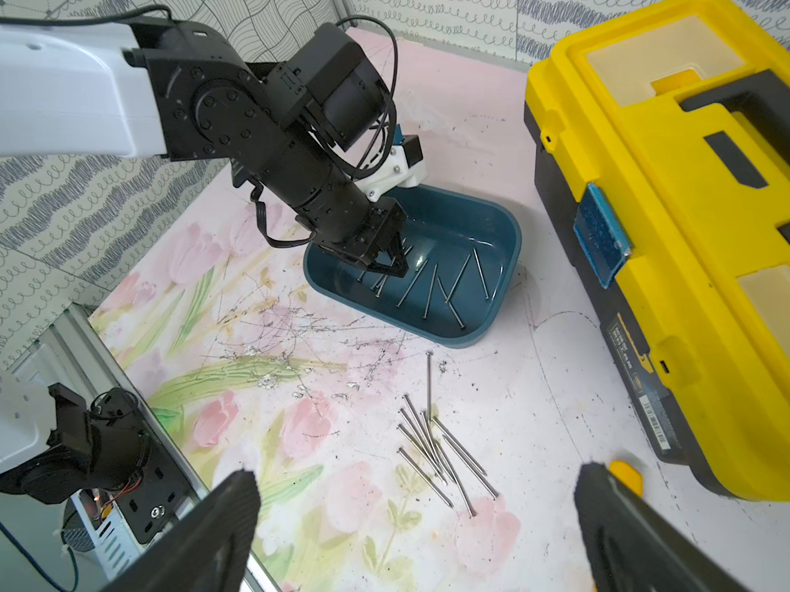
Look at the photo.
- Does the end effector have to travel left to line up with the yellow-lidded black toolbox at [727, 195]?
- nope
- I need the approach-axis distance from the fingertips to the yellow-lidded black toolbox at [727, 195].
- 0.163 m
